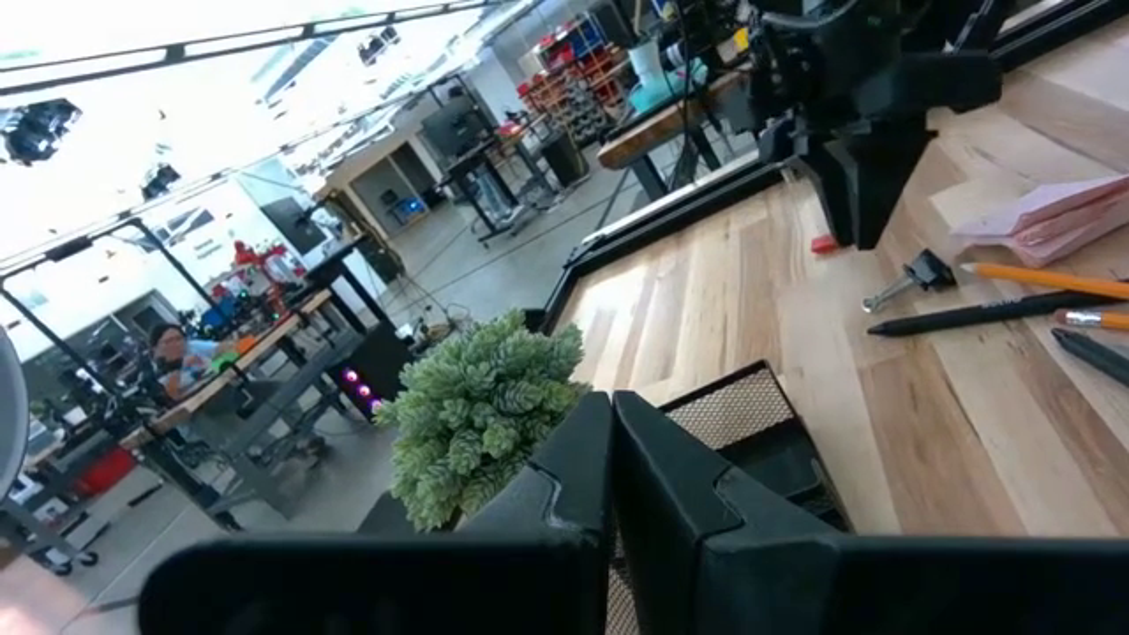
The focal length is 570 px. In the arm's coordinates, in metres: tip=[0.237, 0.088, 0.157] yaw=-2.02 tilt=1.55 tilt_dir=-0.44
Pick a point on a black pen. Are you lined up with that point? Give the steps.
Black pen: at (1096, 353)
Where the gripper would land, going straight down: below the image
Gap right in the image ≈ 0.169 m
Gap up in the image ≈ 0.144 m
Image right, in the arm's axes = (cos(yaw), sin(yaw)) = (cos(-2.02), sin(-2.02)) = (-0.434, -0.901)
Image up, in the arm's axes = (-sin(yaw), cos(yaw)) = (0.901, -0.434)
Move = gap right × image right + gap up × image up = 0.169 × (-0.434, -0.901) + 0.144 × (0.901, -0.434) = (0.056, -0.215) m
Target = tip + move = (0.237, 0.088) + (0.056, -0.215) = (0.293, -0.127) m
Distance to move = √(0.056² + (-0.215)²) = 0.222 m
Lined up (within 0.02 m)? 0.222 ≥ 0.02, so no
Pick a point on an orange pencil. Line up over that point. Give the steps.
Orange pencil: at (1061, 281)
Where the gripper would land, going straight down: below the image
Gap right in the image ≈ 0.197 m
Gap up in the image ≈ 0.197 m
Image right, in the arm's axes = (cos(yaw), sin(yaw)) = (cos(-2.02), sin(-2.02)) = (-0.434, -0.901)
Image up, in the arm's axes = (-sin(yaw), cos(yaw)) = (0.901, -0.434)
Move = gap right × image right + gap up × image up = 0.197 × (-0.434, -0.901) + 0.197 × (0.901, -0.434) = (0.092, -0.263) m
Target = tip + move = (0.237, 0.088) + (0.092, -0.263) = (0.329, -0.175) m
Distance to move = √(0.092² + (-0.263)²) = 0.279 m
Lined up already (within 0.02 m)? 0.279 ≥ 0.02, so no
